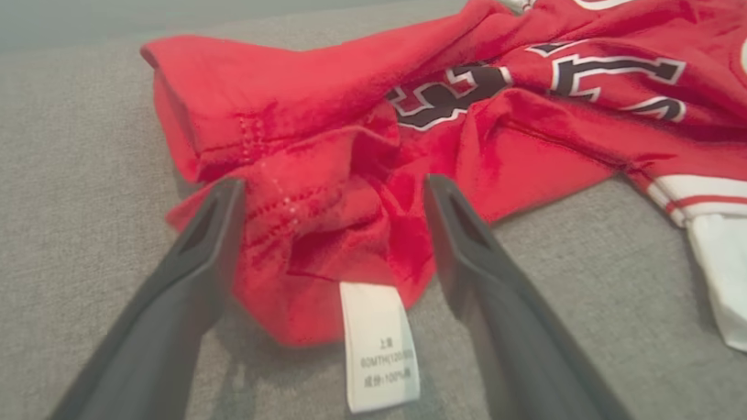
[request] How long is the small white rectangular care label, measured along its longest visible side?
[reply] 1.2 inches
